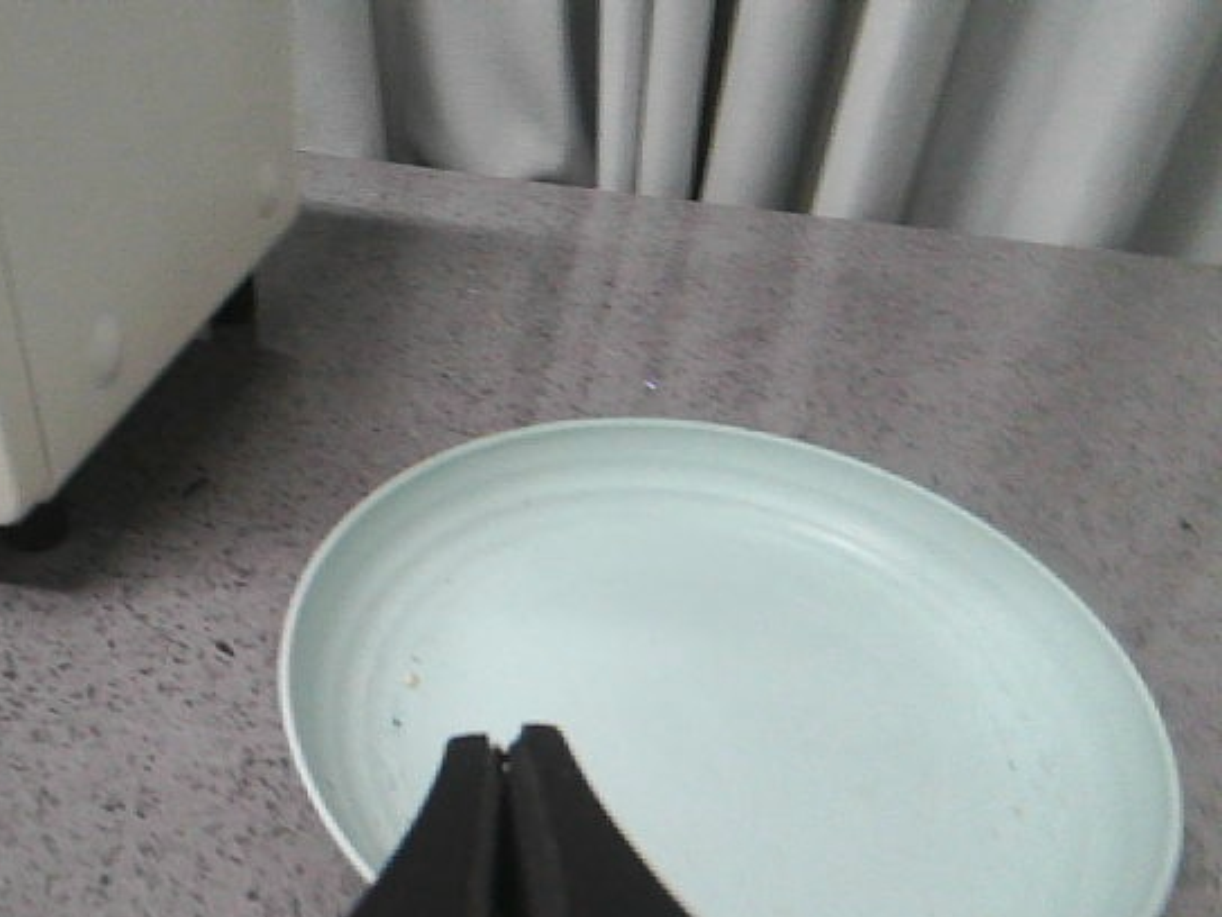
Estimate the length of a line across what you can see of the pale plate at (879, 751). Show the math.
Real size ~ 19.5 cm
Opposite edges: (314, 557), (1171, 877)
Apparent size = sqrt((1171 - 314)**2 + (877 - 557)**2) = 915 px
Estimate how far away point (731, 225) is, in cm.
53.4
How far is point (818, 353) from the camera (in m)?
0.43
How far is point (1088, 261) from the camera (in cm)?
52.5
